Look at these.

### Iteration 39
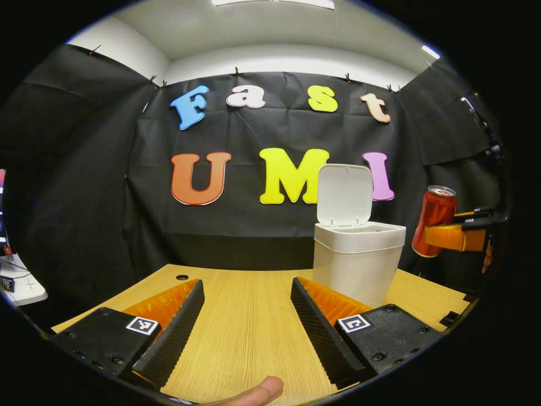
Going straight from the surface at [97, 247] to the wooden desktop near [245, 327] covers 0.683 meters.
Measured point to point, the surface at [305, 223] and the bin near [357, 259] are 0.477 meters apart.

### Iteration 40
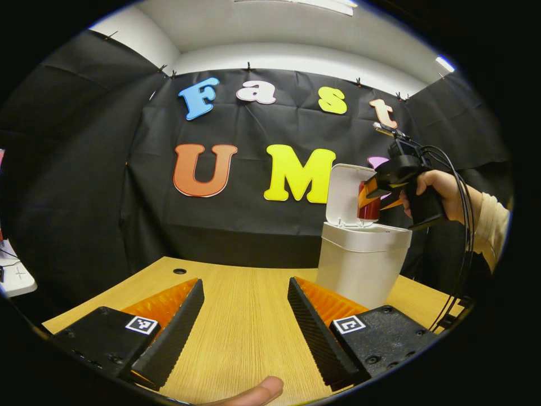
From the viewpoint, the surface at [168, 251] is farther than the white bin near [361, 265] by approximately 0.368 meters.
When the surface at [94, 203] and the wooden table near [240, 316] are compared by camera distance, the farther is the surface at [94, 203].
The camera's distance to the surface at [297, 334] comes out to 0.287 meters.
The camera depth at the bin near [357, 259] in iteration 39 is 0.295 meters.
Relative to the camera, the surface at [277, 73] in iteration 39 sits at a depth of 0.857 meters.

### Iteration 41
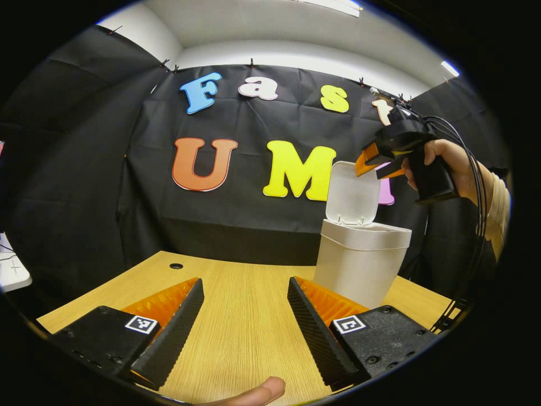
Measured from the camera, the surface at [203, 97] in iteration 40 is 0.760 meters away.

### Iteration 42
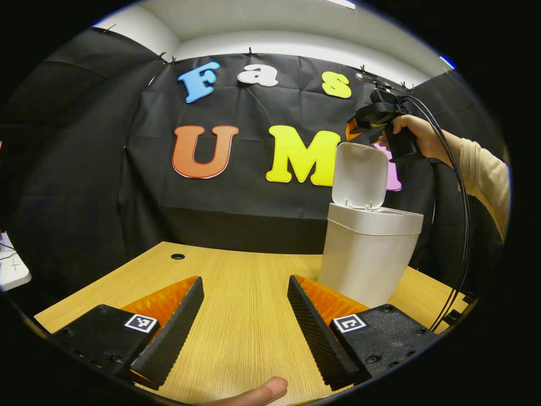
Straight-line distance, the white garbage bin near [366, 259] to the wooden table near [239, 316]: 0.271 meters.

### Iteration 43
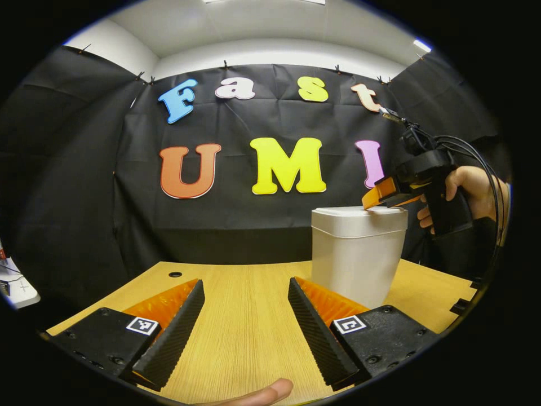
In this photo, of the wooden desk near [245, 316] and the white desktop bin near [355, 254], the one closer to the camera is the white desktop bin.
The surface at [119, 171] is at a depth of 0.605 meters.
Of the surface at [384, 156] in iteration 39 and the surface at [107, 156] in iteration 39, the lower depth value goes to the surface at [107, 156] in iteration 39.
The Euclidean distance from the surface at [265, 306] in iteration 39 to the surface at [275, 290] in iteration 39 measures 0.109 meters.

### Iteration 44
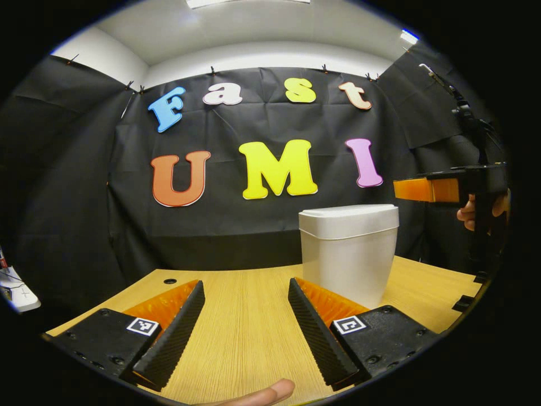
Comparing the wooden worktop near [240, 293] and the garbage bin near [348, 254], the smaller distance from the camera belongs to the garbage bin.
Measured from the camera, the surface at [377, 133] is 0.821 meters away.
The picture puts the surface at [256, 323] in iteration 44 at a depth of 0.309 meters.
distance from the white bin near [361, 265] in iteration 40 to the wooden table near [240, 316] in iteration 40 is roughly 0.300 meters
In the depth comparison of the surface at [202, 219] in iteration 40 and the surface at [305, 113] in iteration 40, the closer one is the surface at [202, 219] in iteration 40.
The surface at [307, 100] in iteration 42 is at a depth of 0.759 meters.
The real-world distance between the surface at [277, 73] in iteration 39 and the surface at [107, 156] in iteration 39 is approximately 1.098 meters.
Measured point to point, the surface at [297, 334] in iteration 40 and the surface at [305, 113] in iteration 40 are 1.027 meters apart.
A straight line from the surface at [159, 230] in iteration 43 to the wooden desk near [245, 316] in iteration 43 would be 0.536 meters long.
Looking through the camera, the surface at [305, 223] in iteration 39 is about 0.772 meters away.
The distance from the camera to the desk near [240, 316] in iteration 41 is 0.332 meters.
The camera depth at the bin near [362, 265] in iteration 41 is 0.289 meters.
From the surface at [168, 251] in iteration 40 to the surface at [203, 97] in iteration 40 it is 0.897 meters.
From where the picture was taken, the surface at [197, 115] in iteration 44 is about 0.759 meters away.
